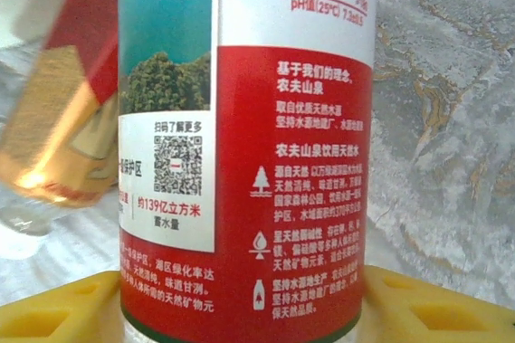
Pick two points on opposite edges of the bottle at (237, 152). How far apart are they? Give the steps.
True size ≈ 5.2 cm
Edges: (119, 152), (367, 152)
Size in the image = 367 − 119 = 248 px
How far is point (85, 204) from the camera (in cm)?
19.9
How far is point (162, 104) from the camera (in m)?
0.06
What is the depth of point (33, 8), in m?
0.23
